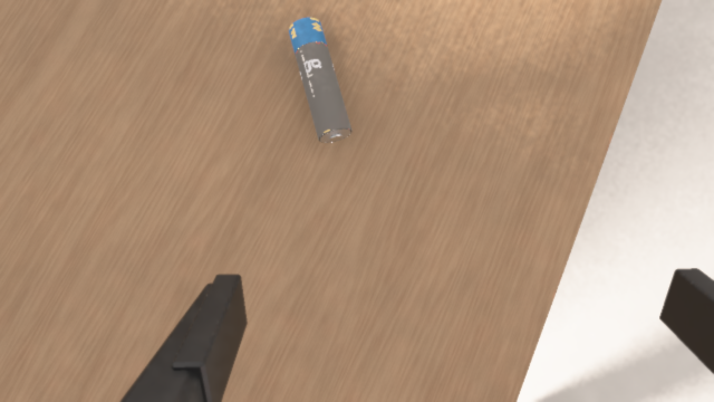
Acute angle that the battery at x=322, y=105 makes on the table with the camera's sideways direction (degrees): 74
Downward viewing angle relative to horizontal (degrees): 79
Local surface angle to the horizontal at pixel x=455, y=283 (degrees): 0
